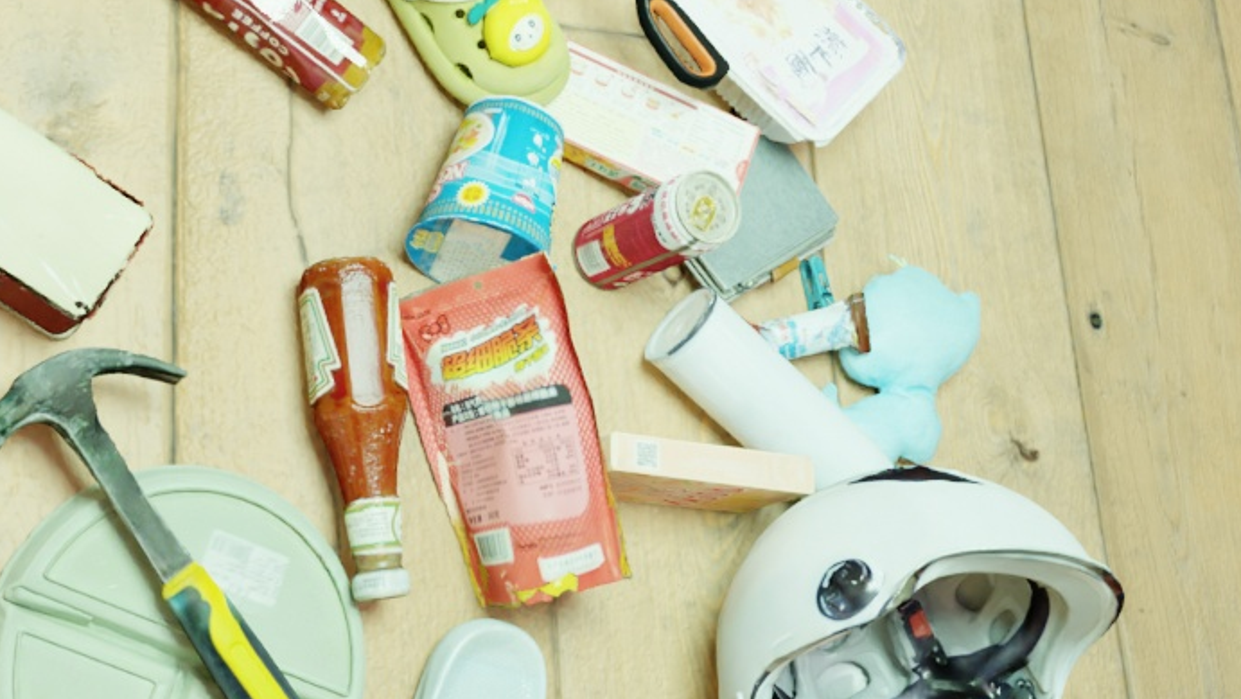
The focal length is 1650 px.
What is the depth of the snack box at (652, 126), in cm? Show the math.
Endpoints: (557, 94), (745, 179)
True size ≈ 14.6 cm
Size in pixels = √((745 - 557)² + (179 - 94)²) = 206 px
Depth = focal length × true size / size in pixels = 1650 × 14.6 / 206 = 116.9 cm
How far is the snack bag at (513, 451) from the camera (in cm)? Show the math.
Endpoints: (466, 278), (556, 600)
True size ≈ 20.8 cm
Size in pixels = √((556 - 466)² + (600 - 278)²) = 334 px
Depth = focal length × true size / size in pixels = 1650 × 20.8 / 334 = 102.8 cm
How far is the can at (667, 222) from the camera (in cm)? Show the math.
Endpoints: (577, 264), (737, 193)
True size ≈ 11.7 cm
Size in pixels = √((737 - 577)² + (264 - 193)²) = 175 px
Depth = focal length × true size / size in pixels = 1650 × 11.7 / 175 = 110.3 cm
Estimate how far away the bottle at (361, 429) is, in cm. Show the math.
Endpoints: (339, 259), (376, 601)
True size ≈ 21.0 cm
Size in pixels = √((376 - 339)² + (601 - 259)²) = 344 px
Depth = focal length × true size / size in pixels = 1650 × 21.0 / 344 = 100.7 cm
